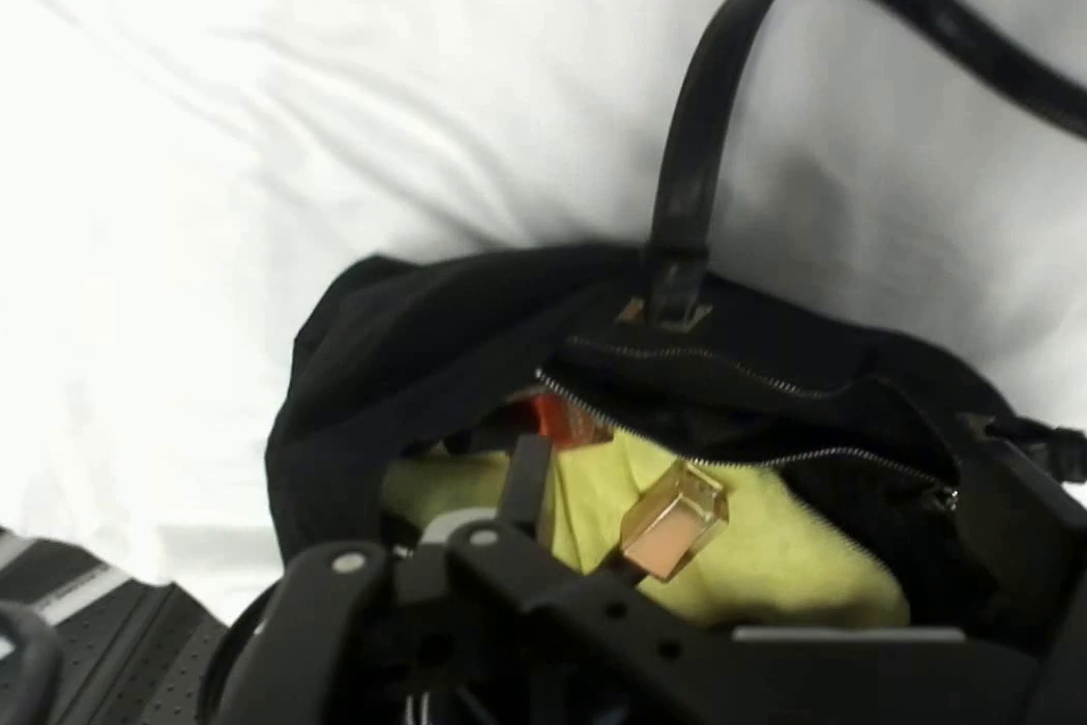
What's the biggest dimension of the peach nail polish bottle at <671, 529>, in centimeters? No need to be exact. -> 5 cm
